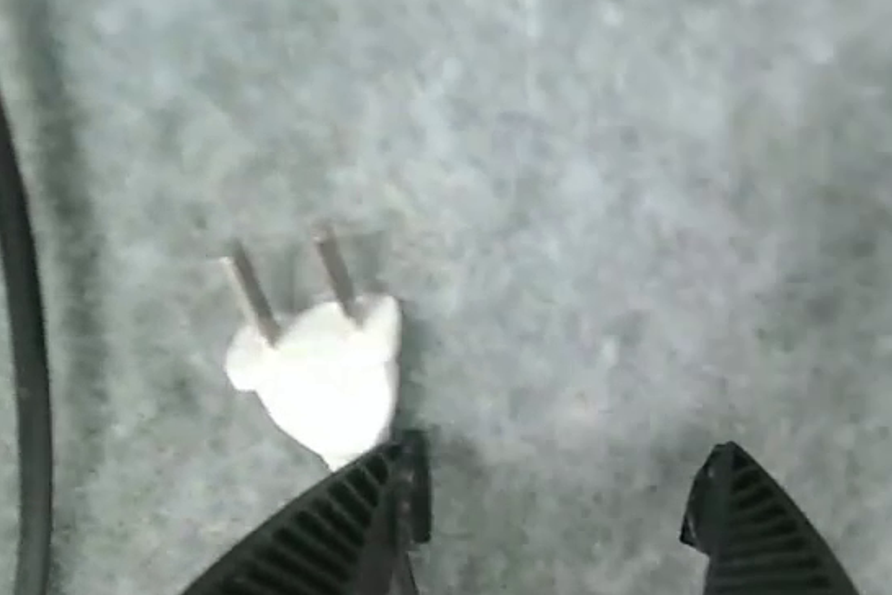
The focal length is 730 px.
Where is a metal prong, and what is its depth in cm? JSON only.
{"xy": [250, 298], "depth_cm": 10.8}
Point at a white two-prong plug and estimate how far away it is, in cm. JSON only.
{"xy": [321, 366], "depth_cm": 11.2}
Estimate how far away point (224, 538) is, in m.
0.129
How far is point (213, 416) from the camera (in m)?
0.118
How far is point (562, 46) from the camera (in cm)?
9.7
